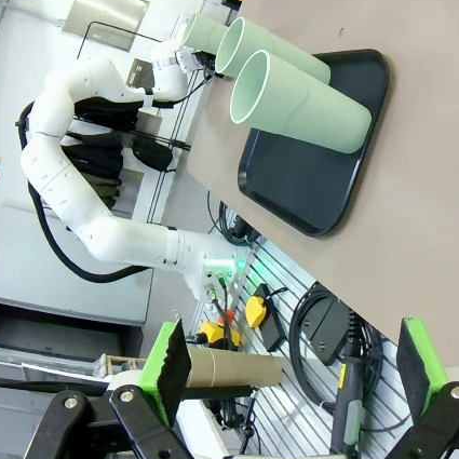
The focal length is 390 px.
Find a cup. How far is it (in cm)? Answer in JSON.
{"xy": [277, 99], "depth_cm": 39.0}
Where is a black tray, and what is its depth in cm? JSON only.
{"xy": [300, 180], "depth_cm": 58.2}
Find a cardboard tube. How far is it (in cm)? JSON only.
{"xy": [217, 367], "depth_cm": 69.0}
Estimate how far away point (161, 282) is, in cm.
412.7
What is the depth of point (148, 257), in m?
0.912
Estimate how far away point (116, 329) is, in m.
4.641
